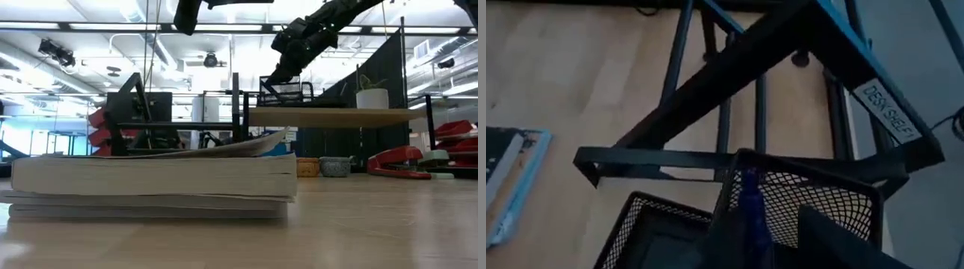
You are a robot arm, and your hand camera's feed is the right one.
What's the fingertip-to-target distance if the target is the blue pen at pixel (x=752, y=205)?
9 mm
